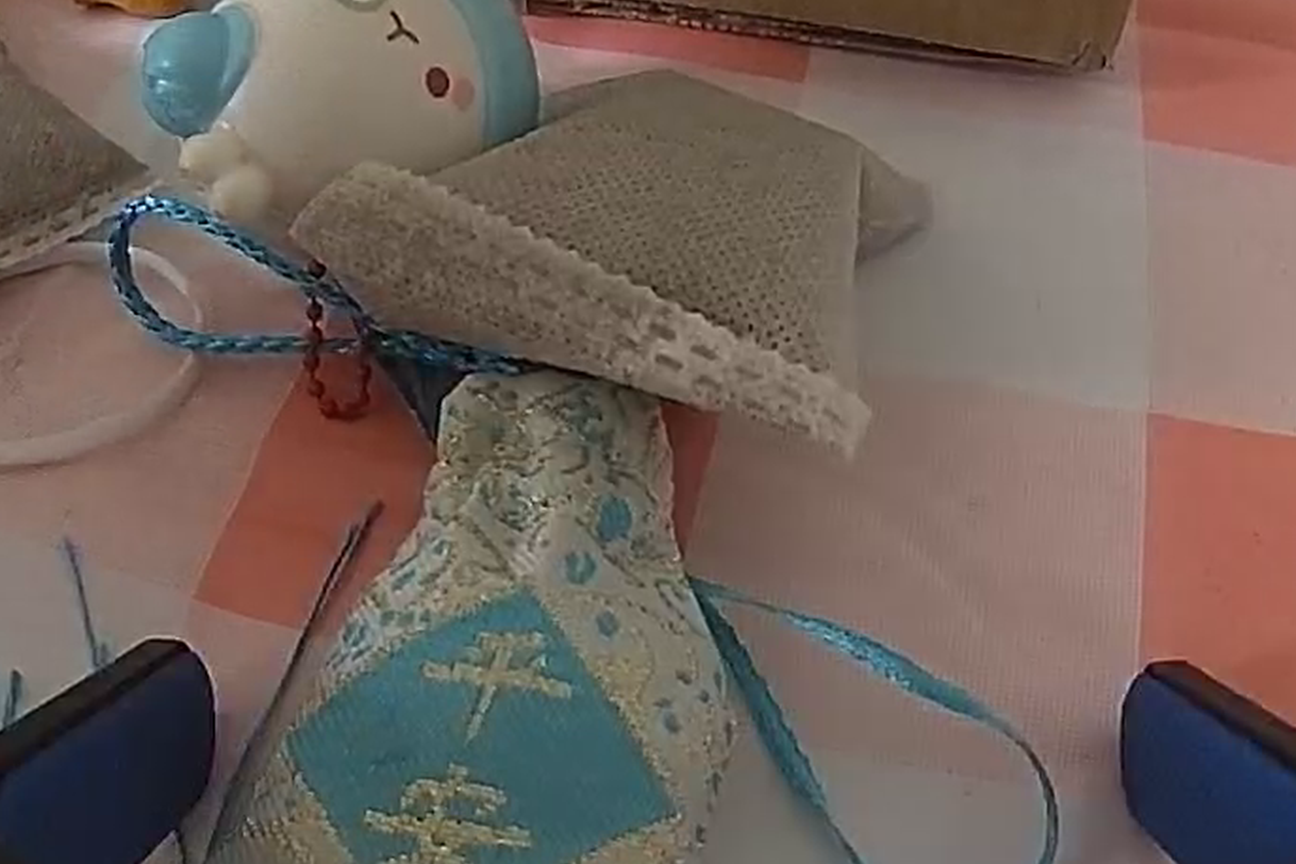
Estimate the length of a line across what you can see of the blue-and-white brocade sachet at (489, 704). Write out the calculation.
True size ~ 4.3 cm
Edge pixels: (304, 668), (729, 752)
Size in the image = sqrt((729 - 304)**2 + (752 - 668)**2) = 433 px
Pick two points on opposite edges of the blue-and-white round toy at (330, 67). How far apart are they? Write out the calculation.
True size ~ 4.8 cm
Edge pixels: (160, 127), (513, 5)
Size in the image = sqrt((513 - 160)**2 + (127 - 5)**2) = 373 px
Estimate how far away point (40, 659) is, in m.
0.152
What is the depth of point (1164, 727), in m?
0.127
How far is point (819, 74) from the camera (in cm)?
22.4
